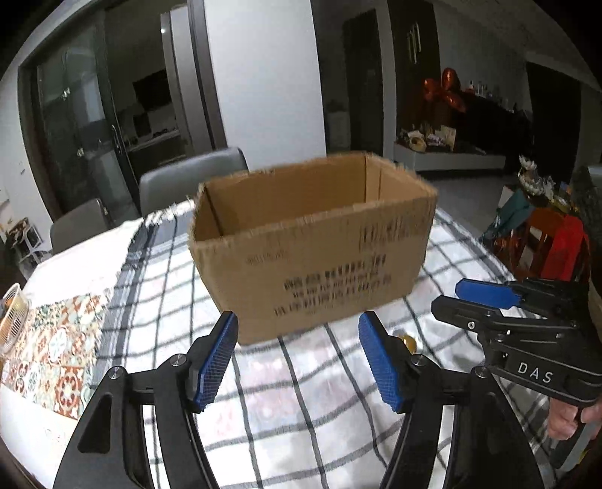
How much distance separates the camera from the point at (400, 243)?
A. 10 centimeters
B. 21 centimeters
B
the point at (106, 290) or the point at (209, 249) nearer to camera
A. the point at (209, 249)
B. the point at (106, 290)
A
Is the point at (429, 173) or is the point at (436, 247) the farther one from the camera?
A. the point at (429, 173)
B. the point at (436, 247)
A
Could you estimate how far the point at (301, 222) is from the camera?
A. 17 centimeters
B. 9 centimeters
A
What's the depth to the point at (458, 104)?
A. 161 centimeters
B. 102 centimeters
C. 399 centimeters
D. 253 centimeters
A
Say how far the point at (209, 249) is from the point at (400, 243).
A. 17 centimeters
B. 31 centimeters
A
